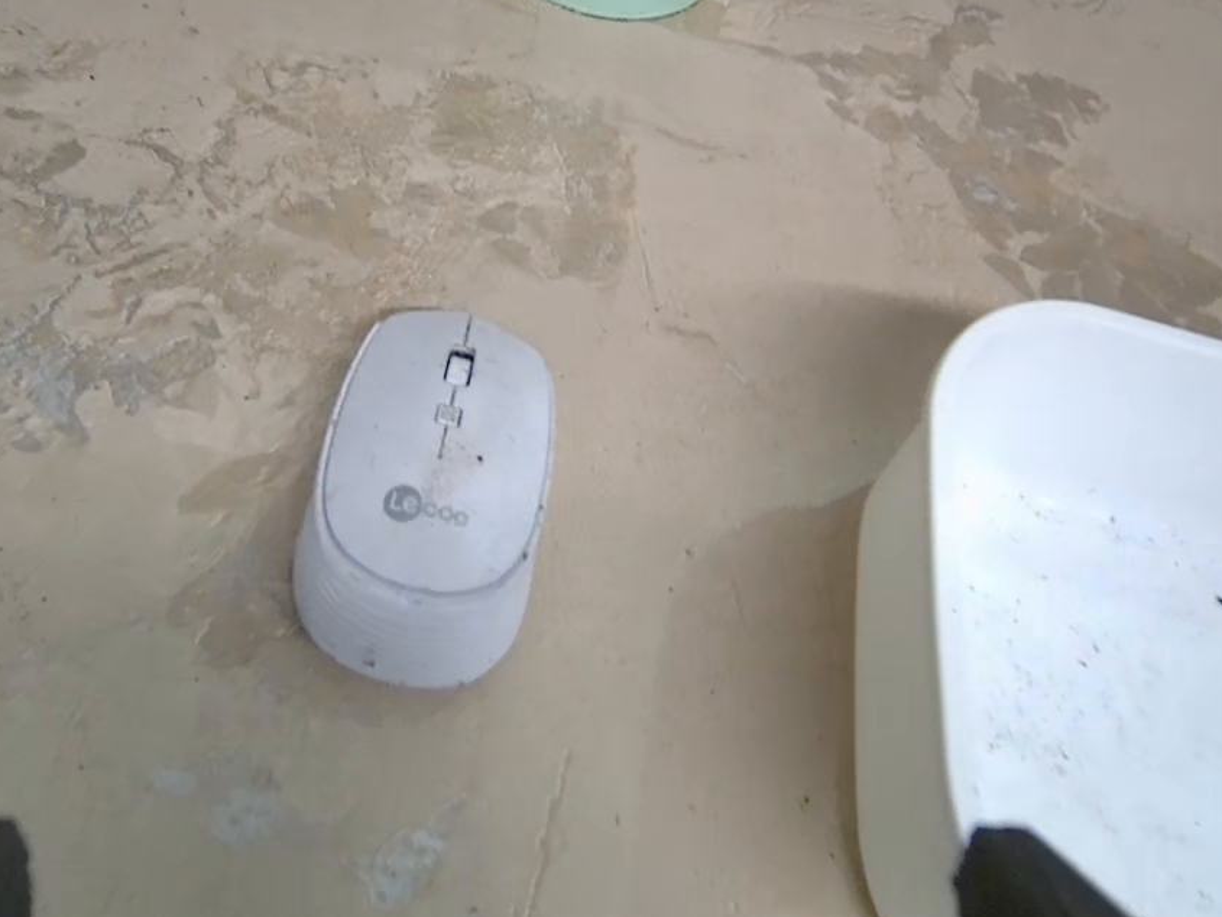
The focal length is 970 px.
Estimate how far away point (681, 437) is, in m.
0.282
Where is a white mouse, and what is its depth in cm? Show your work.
Pixel: (425, 512)
Endpoints: (384, 679), (479, 320)
Size in the image = √((479 − 384)² + (679 − 320)²) = 371 px
Actual size ≈ 9.1 cm
Distance from the camera = focal length × actual size / size in the image = 970 × 9.1 / 371 = 23.8 cm
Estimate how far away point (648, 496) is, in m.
0.270
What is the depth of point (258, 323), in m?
0.280
